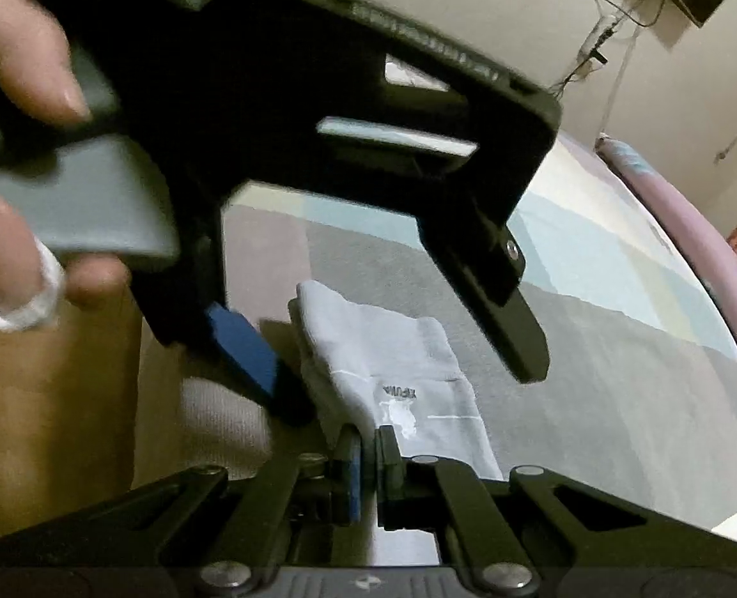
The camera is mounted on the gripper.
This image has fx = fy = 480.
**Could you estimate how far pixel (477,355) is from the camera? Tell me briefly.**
The estimated depth of pixel (477,355) from the camera is 27.7 cm.

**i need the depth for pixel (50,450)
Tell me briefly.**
Pixel (50,450) has a depth from the camera of 51.1 cm.

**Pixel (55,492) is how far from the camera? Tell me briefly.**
The distance from the camera to pixel (55,492) is 48.0 cm.

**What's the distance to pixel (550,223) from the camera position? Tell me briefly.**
The distance between the lens and pixel (550,223) is 50.4 cm.

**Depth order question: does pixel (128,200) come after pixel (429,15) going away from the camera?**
no

